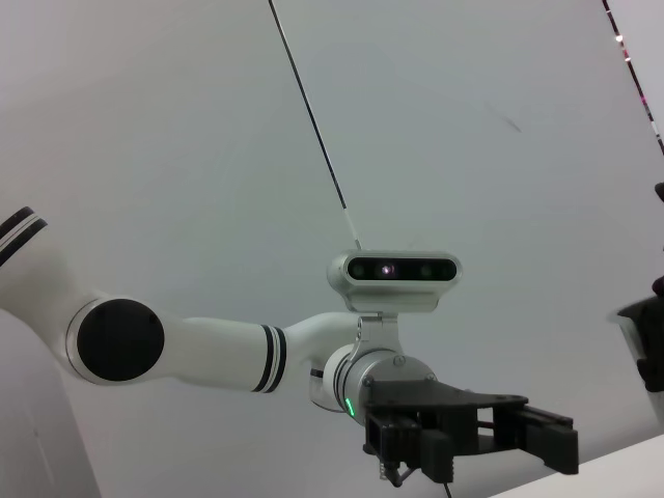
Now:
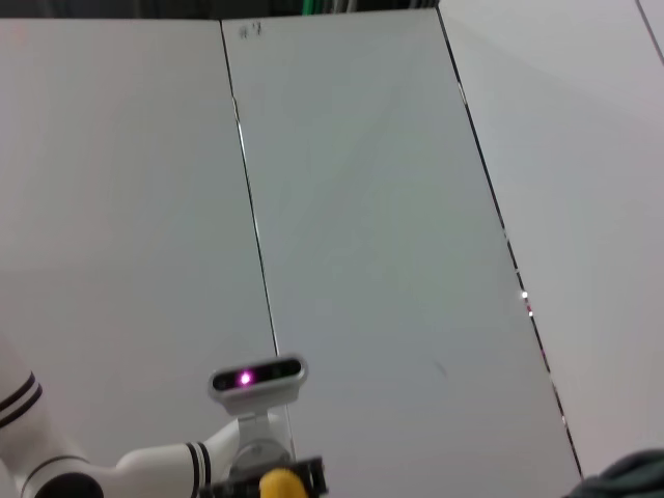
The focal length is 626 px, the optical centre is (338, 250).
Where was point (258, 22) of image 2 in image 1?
out of view
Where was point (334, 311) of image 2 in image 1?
[369, 84]
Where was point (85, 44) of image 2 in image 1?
out of view
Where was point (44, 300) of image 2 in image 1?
[52, 132]
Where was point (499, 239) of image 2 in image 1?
out of view
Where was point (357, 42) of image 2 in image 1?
out of view
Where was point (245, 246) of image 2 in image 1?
[251, 26]
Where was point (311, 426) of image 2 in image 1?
[366, 216]
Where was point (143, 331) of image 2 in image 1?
[164, 147]
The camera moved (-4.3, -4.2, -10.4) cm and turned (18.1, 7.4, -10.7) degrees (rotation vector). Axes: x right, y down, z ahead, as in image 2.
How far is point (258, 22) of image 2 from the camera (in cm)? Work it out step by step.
Match in image 1: out of view, so can't triangulate
Estimated depth ≈ 104.4 cm
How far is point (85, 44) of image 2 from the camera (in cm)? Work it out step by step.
Match in image 1: out of view, so can't triangulate
Estimated depth ≈ 98.0 cm
